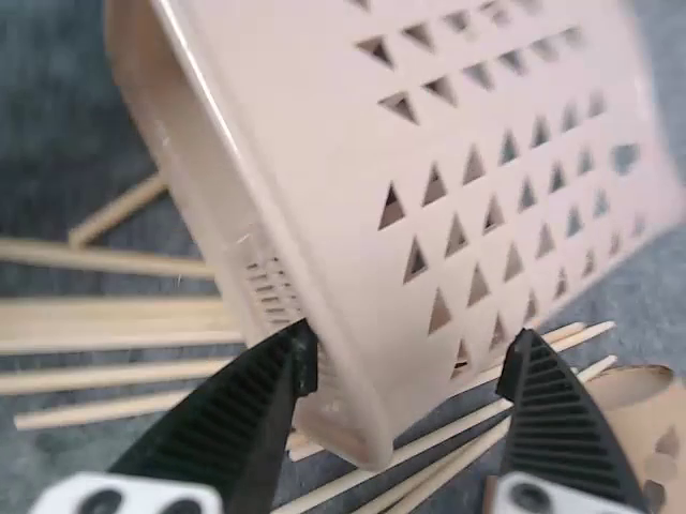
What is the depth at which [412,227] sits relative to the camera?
13.8 cm

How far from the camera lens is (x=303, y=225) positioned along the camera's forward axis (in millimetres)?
116

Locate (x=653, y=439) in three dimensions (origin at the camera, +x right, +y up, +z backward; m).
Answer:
(0.130, -0.079, -0.209)

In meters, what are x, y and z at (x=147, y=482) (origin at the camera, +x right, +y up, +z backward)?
(-0.031, -0.034, -0.074)

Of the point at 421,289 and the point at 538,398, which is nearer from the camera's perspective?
the point at 538,398

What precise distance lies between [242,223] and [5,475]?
0.116 meters

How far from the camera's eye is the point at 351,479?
0.206 m

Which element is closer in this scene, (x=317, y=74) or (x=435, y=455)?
(x=317, y=74)

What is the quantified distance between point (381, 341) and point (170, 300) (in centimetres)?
9.3

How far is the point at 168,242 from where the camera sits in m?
0.183

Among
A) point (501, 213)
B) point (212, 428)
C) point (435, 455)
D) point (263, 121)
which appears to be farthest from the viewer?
point (435, 455)

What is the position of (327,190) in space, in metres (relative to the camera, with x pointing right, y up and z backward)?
(-0.007, 0.017, -0.121)

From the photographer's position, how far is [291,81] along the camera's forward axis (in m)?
0.118

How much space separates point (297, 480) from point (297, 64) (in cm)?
16.1

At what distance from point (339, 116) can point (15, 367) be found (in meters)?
0.137

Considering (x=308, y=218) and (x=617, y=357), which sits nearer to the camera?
(x=308, y=218)

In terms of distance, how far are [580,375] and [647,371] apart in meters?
0.032

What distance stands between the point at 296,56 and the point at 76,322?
120mm

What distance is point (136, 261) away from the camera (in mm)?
178

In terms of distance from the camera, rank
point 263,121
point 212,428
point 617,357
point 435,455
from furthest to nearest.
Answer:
point 617,357, point 435,455, point 263,121, point 212,428

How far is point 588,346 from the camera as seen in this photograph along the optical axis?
0.268 meters

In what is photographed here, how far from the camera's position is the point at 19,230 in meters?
0.165

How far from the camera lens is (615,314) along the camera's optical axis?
278mm
